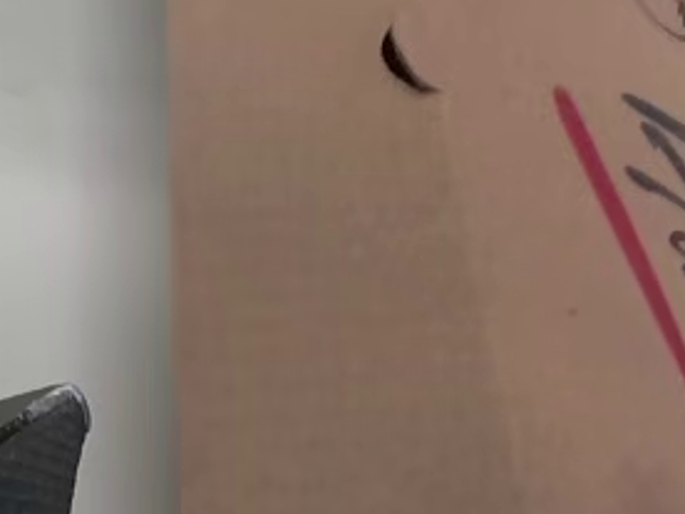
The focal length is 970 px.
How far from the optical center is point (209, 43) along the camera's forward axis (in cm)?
14.4

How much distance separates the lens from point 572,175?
147mm

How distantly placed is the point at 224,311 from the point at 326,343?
0.013m

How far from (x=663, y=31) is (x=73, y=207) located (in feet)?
0.382

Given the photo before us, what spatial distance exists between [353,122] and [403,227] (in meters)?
0.018

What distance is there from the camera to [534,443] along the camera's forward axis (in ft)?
0.367

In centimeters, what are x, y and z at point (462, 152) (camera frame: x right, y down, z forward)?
(1.6, -1.4, 13.4)

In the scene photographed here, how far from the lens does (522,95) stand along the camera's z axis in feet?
0.494

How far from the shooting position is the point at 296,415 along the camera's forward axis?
0.110 m

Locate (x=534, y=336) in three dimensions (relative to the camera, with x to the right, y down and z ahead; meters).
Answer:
(0.024, 0.010, 0.122)

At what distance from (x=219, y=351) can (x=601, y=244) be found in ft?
0.196

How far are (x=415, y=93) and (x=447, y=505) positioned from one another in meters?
0.060

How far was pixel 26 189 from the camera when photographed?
0.165m

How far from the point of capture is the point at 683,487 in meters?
0.123

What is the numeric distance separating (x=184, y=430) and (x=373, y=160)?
44mm

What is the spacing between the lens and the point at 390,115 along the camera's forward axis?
5.29 inches

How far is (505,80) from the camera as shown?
5.89 inches

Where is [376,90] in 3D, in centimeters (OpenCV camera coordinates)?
(0.5, -2.3, 13.7)
